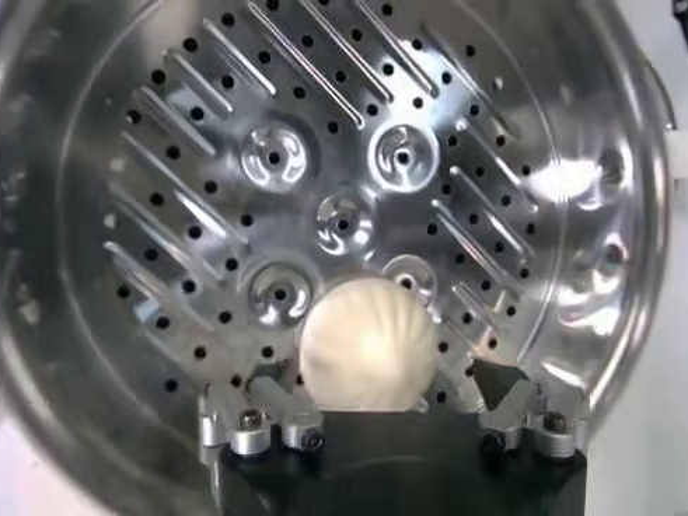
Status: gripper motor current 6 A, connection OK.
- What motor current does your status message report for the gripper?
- The gripper motor current is reported as 6 A.
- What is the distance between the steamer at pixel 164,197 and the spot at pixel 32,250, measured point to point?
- 64 millimeters.
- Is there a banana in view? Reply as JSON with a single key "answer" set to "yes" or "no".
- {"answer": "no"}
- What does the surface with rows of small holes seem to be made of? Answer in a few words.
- Shiny metal
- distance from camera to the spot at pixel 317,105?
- 255 millimeters.
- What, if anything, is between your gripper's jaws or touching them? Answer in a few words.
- A round, off-white bun-like object
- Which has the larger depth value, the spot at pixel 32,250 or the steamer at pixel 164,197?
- The steamer at pixel 164,197.
